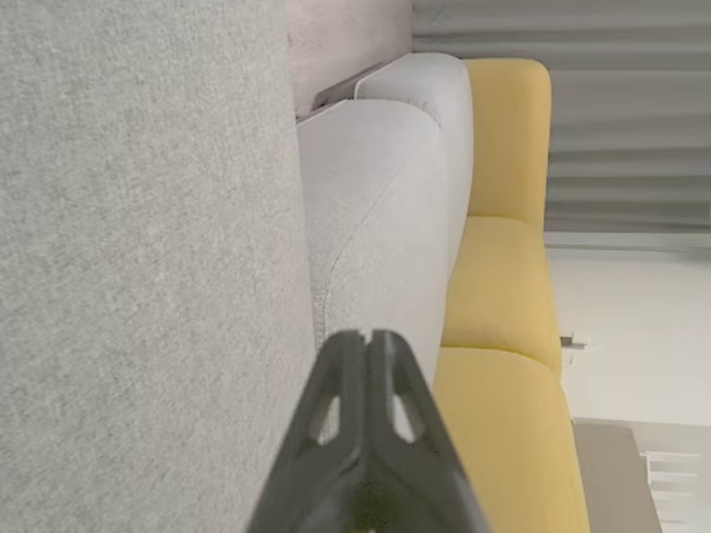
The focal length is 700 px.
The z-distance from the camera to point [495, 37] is 355.7 cm.
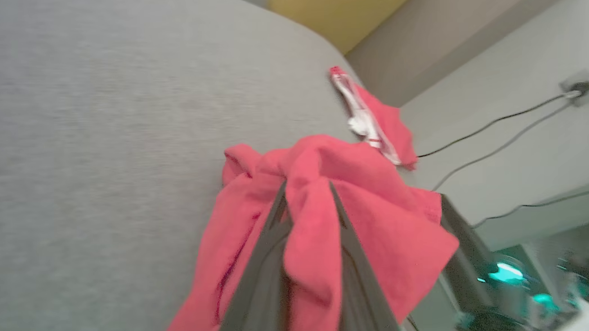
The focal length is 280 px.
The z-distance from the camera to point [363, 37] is 82.4 cm.
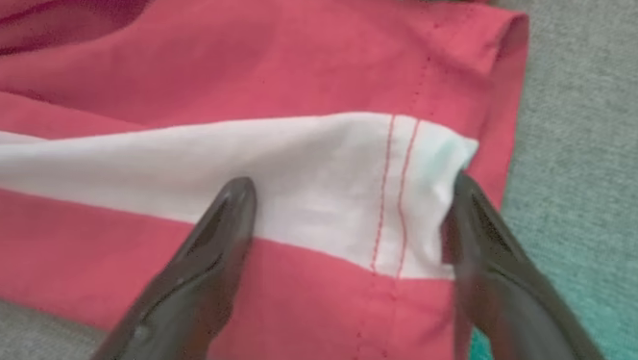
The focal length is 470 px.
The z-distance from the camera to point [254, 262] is 10.6 cm.
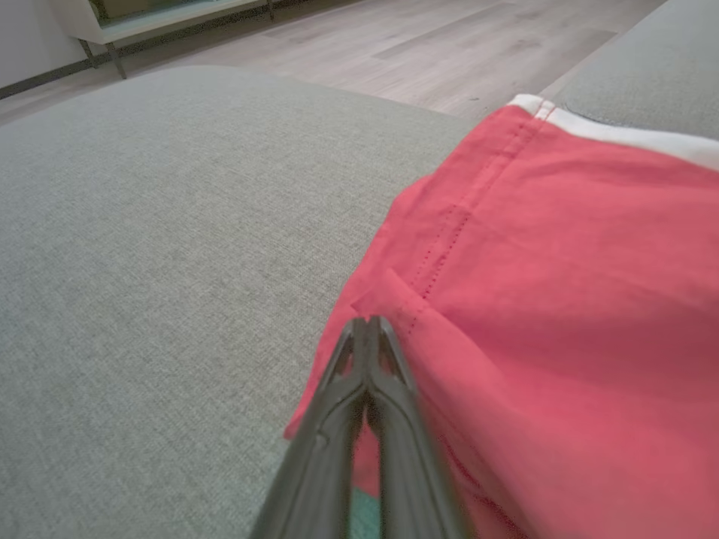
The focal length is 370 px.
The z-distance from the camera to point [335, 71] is 153.1 cm.
